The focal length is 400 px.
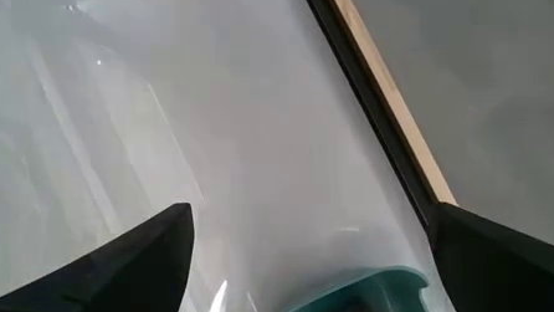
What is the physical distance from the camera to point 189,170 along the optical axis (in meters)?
0.393

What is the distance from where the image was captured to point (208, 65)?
406 mm

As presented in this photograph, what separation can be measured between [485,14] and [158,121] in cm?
138.1

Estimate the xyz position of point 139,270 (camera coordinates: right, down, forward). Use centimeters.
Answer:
(-2.5, 2.1, 7.4)

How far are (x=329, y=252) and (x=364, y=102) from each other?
15.4 cm

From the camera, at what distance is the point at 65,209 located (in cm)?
37.7

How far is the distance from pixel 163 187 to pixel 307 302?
0.572 feet

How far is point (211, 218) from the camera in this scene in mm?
389

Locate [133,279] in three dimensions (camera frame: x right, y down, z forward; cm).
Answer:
(-2.5, 2.2, 7.2)

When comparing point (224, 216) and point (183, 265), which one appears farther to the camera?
point (224, 216)

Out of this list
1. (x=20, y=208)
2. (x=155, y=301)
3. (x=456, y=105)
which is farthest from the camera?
(x=456, y=105)

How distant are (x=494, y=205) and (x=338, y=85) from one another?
1.127 m

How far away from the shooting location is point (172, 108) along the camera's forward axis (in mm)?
398

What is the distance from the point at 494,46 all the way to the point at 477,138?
0.334m

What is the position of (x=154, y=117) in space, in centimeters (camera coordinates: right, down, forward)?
(-12.0, -3.8, 39.5)

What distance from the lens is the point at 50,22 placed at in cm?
39.7

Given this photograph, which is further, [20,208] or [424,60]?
[424,60]

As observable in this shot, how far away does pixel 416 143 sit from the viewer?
15.98 inches

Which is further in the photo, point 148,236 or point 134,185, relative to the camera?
point 134,185

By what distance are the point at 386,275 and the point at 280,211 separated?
0.118 metres

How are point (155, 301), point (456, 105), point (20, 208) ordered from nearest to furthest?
point (155, 301), point (20, 208), point (456, 105)

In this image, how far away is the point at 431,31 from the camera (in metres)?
1.368

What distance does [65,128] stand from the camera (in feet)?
1.266
